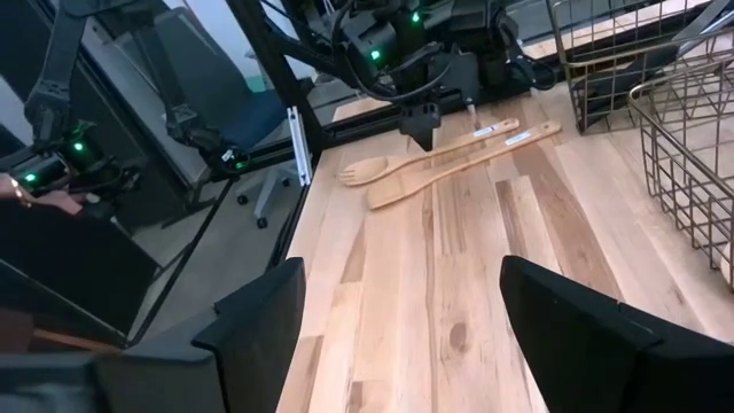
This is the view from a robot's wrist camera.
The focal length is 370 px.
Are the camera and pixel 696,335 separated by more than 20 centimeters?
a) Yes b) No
b)
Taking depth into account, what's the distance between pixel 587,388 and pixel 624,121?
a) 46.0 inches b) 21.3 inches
b)
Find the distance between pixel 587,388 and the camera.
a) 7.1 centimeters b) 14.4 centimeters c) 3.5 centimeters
a)
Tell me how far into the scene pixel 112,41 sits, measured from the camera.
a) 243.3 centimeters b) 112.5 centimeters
a)
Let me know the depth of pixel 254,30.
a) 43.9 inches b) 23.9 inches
b)
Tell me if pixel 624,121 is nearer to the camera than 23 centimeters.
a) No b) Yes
a)
